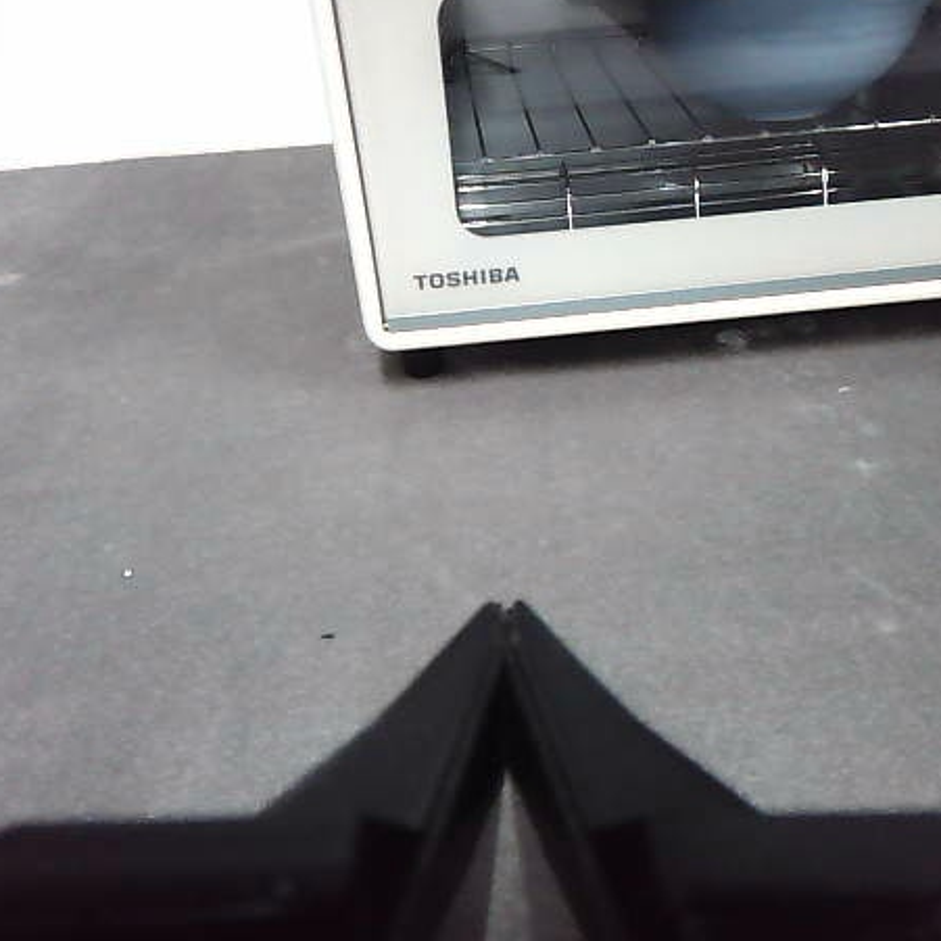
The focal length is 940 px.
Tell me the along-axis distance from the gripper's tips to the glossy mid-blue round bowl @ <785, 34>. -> I'd say 10.1 inches.
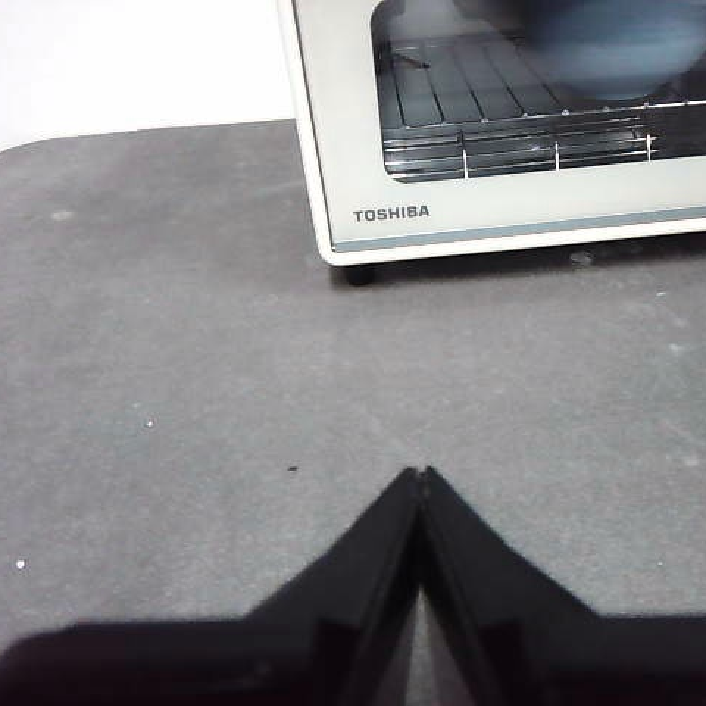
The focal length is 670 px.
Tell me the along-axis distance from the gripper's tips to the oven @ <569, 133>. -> I'd say 10.4 inches.
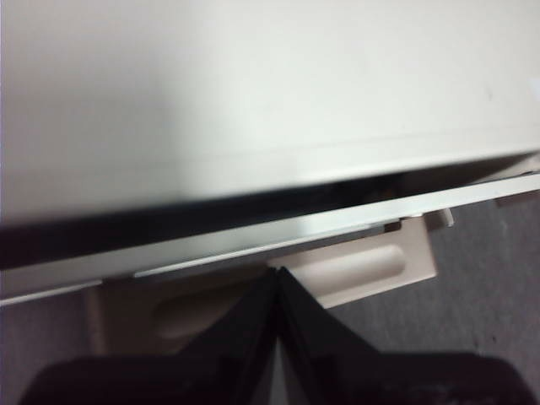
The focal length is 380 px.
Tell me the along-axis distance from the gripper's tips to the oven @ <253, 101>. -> I'd say 1.0 inches.
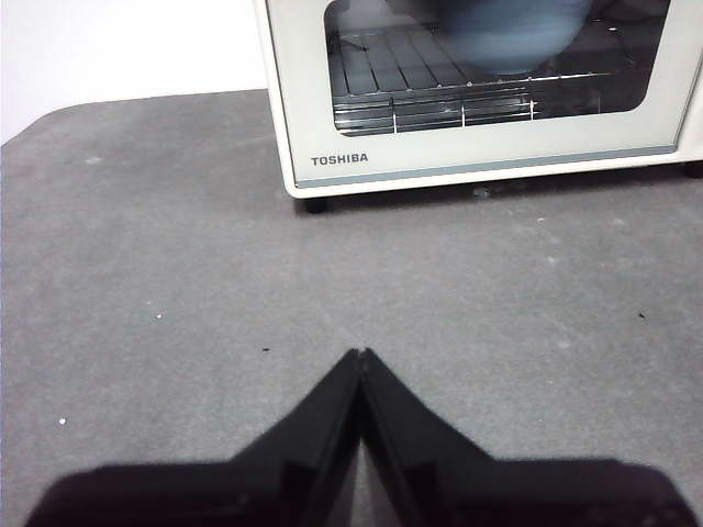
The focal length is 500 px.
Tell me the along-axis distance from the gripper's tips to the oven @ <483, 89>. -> I'd say 10.4 inches.
